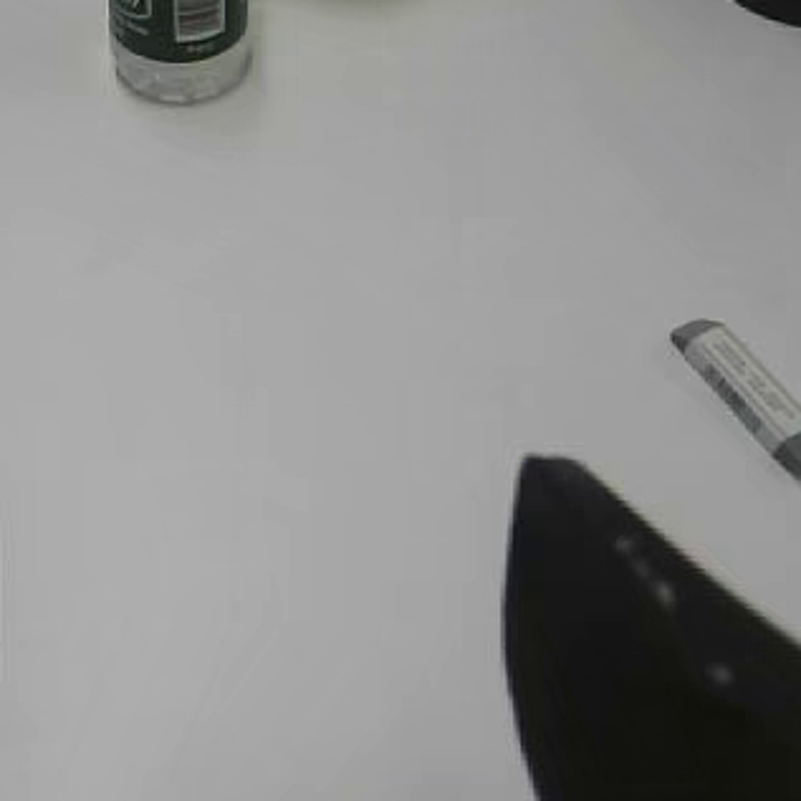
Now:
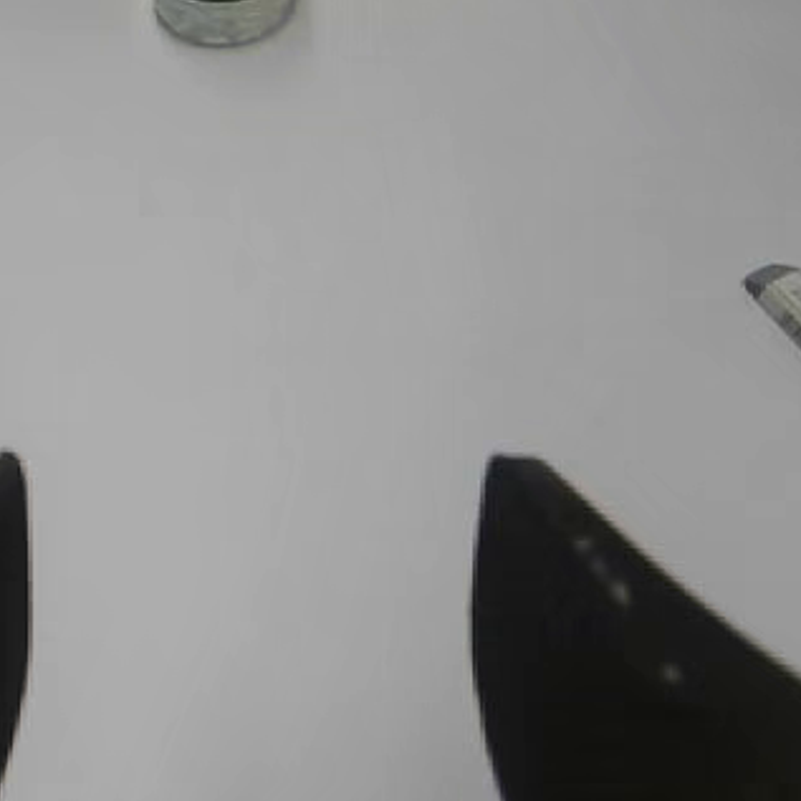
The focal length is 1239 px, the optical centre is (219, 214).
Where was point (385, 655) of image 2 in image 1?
[329, 696]
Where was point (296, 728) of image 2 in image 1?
[244, 767]
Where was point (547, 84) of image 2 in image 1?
[489, 142]
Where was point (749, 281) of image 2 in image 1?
[675, 335]
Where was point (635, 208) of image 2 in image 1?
[570, 263]
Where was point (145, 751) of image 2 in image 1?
[99, 791]
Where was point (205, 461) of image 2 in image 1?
[160, 508]
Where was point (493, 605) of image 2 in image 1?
on the gripper
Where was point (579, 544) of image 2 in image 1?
on the gripper
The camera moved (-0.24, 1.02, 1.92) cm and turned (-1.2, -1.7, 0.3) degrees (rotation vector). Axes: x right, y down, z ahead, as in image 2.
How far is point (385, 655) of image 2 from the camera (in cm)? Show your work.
Match in image 1: (329, 696)
Lens distortion: small
Without the rotation = (329, 696) rotated by (1.2, 1.7, -0.3) degrees = (368, 667)
Parallax in x = 368 - 385 = -17 px
Pixels from centre = 368 - 219 = 149 px
Depth = (focal length · move right - pixels from centre · move ahead) / parallax = (1239 · (-0.24) - 149 · 1.92) / (-17) = (-297.36 - 286.08) / (-17) = -583.44 / (-17) = 34.3 cm
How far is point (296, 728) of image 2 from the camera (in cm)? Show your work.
Match in image 1: (244, 767)
Lens distortion: small
Without the rotation = (244, 767) rotated by (1.2, 1.7, -0.3) degrees = (283, 737)
Parallax in x = 283 - 296 = -13 px
Pixels from centre = 283 - 219 = 64 px
Depth = (focal length · move right - pixels from centre · move ahead) / parallax = (1239 · (-0.24) - 64 · 1.92) / (-13) = (-297.36 - 122.88) / (-13) = -420.24 / (-13) = 32.3 cm
